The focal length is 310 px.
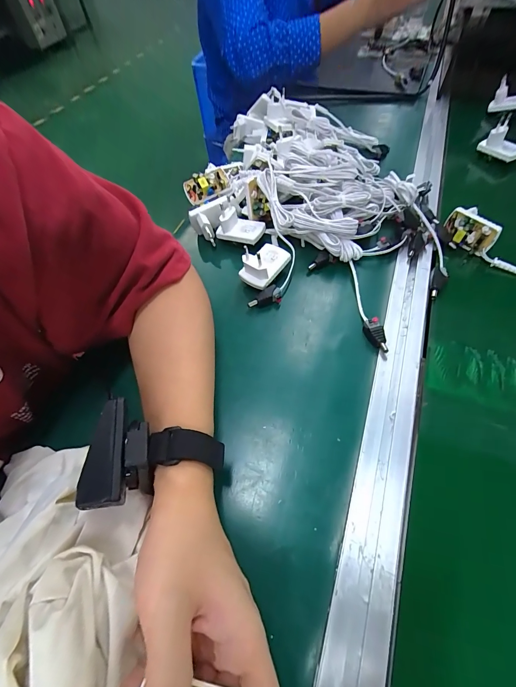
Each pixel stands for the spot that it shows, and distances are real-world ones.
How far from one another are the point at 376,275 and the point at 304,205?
0.436 feet

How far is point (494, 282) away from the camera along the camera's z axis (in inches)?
15.70

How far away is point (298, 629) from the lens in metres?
0.21

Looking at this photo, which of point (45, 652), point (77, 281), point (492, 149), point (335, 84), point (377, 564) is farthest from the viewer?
point (335, 84)

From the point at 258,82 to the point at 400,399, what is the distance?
2.229ft

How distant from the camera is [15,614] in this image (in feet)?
0.57

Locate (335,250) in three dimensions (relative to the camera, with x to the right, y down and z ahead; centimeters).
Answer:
(9.2, -11.1, 37.6)

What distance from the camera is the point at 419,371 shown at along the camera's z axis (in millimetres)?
310

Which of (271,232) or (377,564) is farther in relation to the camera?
(271,232)

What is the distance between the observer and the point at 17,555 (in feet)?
0.68

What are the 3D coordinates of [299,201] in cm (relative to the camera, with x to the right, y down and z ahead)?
(5.5, -18.9, 41.8)

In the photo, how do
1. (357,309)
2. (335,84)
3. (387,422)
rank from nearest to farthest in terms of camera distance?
(387,422) → (357,309) → (335,84)

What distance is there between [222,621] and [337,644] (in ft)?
0.32

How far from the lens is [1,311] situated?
208 mm

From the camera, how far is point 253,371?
0.32 metres

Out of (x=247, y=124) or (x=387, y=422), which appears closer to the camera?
(x=387, y=422)

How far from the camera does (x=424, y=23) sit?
73.3 centimetres

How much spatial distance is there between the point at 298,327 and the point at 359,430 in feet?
0.41

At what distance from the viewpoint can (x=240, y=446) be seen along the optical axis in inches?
11.04

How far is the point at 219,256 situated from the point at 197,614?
0.36m

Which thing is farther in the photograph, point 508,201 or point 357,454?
point 508,201

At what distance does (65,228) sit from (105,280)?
62 millimetres

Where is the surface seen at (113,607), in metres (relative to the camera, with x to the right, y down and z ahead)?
(-0.089, 0.162, 0.194)
